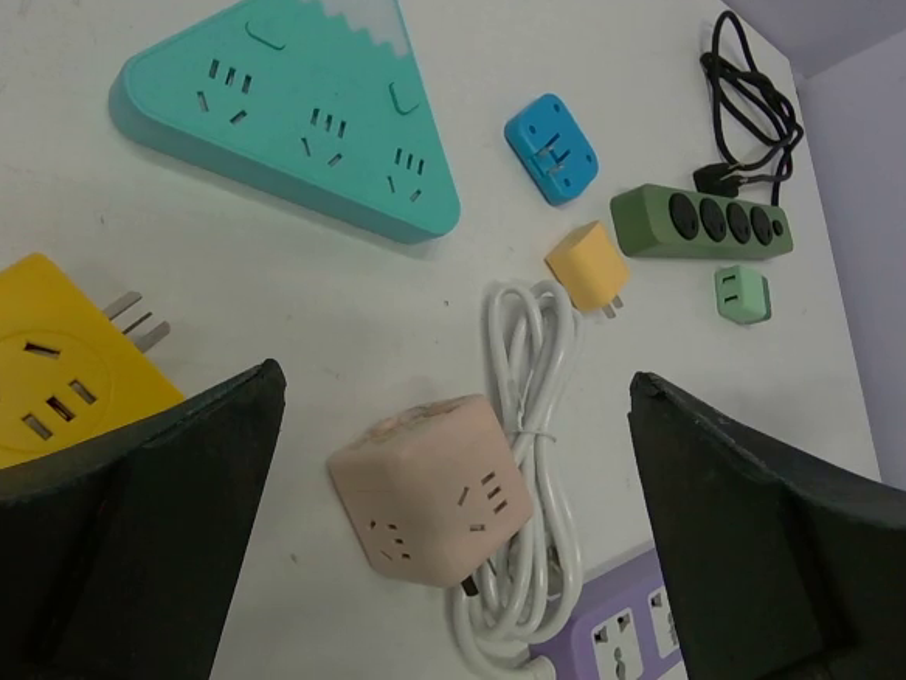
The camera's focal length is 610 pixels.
Question: To slide the teal triangular power strip away from the centre of the photo, which side of it should you push on, left or right?
Answer: right

Question: In a per-half count of items, which half's total, left or right, does the teal triangular power strip not add to?
Answer: right

